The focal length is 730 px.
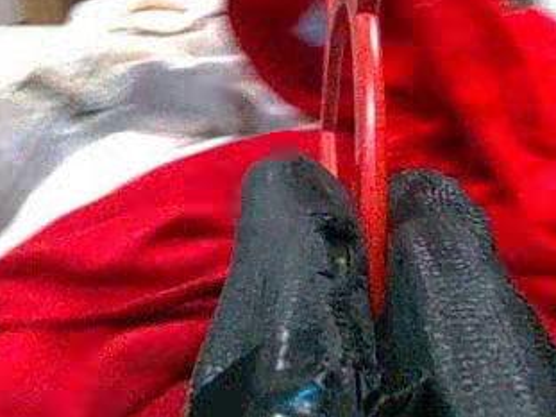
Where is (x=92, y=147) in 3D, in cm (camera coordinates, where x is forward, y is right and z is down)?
(35.8, -9.1, -3.0)

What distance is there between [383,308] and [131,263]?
18.3 centimetres

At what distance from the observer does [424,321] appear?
6.5cm

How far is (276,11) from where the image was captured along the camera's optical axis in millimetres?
348

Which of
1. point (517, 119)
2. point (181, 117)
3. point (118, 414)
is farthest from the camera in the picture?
point (181, 117)

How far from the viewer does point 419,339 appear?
64 mm

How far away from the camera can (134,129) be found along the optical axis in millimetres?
372

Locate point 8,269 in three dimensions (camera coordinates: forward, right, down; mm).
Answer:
(245, -89, 20)

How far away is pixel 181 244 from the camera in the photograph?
0.25 m

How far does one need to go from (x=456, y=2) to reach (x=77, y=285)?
6.74 inches

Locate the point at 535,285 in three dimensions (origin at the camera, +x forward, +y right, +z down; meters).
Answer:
(0.263, 0.093, 0.028)

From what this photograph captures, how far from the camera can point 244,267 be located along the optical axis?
0.235 ft

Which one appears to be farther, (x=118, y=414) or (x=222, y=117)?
(x=222, y=117)

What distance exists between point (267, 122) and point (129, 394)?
18.0cm

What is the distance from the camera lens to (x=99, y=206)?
298 millimetres

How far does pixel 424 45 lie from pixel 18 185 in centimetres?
19.8

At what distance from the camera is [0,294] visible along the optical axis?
23.9 cm

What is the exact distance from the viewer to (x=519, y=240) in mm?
265

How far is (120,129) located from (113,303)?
15.1 cm

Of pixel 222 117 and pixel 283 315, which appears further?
pixel 222 117

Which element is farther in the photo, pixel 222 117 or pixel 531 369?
pixel 222 117

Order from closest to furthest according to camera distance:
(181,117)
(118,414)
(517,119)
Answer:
(118,414)
(517,119)
(181,117)
